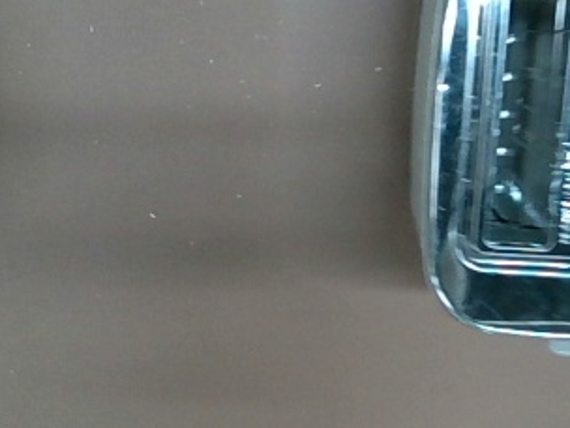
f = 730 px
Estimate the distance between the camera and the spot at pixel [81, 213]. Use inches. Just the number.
24.2

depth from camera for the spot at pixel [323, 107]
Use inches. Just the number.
22.4

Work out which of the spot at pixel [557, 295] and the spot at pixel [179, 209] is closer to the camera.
spot at pixel [557, 295]

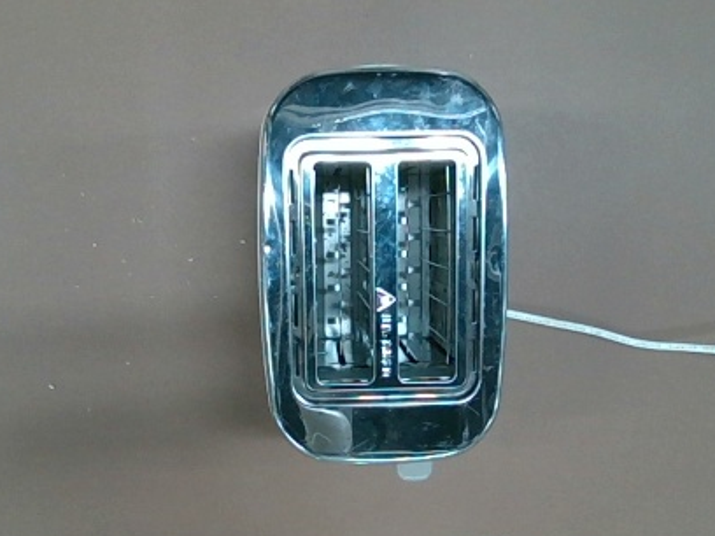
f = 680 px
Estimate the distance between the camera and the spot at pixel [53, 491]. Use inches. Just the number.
23.7

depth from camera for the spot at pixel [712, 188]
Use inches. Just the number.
24.4

